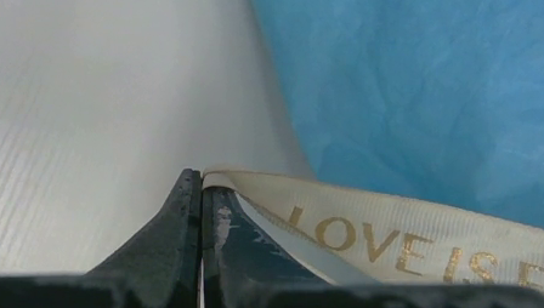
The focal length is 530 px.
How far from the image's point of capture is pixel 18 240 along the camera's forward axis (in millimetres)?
251

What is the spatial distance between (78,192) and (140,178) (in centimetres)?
3.2

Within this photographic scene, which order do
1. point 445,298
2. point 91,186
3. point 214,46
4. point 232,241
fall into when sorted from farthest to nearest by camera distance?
point 214,46
point 91,186
point 232,241
point 445,298

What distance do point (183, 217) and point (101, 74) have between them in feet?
0.615

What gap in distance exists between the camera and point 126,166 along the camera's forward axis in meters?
0.270

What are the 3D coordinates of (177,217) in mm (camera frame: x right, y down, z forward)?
(-19, 13, 103)

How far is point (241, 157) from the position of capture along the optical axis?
0.293 m

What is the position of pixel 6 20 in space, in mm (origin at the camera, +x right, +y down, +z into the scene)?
(-137, -69, 252)

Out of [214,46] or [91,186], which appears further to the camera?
[214,46]

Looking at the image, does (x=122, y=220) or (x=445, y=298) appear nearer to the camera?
(x=445, y=298)

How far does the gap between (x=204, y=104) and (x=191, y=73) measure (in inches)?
0.75

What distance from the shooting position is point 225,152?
0.290 metres

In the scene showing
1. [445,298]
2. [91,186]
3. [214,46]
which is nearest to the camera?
[445,298]

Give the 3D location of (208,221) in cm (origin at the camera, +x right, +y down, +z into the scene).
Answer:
(-1.3, 1.3, 10.3)

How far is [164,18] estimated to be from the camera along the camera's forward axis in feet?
0.919

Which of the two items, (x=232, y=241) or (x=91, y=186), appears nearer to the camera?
(x=232, y=241)

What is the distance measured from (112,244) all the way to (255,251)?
19.8 cm

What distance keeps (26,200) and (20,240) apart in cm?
2.0

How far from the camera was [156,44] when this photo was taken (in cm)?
27.8

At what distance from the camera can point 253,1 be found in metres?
0.300

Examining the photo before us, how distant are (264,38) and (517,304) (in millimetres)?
277

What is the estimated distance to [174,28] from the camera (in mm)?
282

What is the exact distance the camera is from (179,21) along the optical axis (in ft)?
0.929
